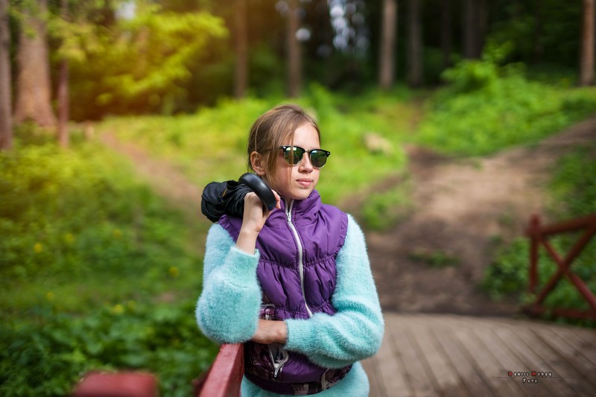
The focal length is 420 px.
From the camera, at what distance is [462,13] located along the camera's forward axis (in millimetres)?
25953

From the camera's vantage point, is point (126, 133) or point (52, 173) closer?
point (52, 173)

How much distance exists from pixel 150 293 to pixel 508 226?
6465 mm

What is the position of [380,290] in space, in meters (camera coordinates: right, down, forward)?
(1.40, 1.57, 7.15)

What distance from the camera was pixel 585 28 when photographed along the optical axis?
1241 centimetres

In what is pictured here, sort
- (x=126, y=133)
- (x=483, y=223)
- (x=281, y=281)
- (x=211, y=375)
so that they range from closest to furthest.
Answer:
(x=211, y=375), (x=281, y=281), (x=483, y=223), (x=126, y=133)

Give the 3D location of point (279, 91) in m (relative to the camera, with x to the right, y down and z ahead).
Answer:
(-0.83, -4.87, 19.16)

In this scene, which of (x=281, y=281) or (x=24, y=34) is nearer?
(x=281, y=281)

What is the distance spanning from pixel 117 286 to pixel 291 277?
4948mm

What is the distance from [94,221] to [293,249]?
6243 millimetres

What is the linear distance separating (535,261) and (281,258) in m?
5.32

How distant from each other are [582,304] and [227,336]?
5211 millimetres

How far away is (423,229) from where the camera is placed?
8.76 meters

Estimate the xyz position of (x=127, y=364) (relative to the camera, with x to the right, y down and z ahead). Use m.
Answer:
(-1.49, 1.45, 3.69)

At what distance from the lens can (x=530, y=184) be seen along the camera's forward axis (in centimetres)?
894

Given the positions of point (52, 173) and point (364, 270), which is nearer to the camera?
point (364, 270)

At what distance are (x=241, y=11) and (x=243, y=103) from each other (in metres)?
4.93

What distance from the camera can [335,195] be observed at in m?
10.2

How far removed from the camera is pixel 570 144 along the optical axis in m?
9.51

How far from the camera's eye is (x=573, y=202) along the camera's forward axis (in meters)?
7.81

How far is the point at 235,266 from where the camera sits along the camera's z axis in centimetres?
146

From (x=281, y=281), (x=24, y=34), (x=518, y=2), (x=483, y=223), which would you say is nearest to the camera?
(x=281, y=281)

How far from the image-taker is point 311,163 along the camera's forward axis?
5.47 ft
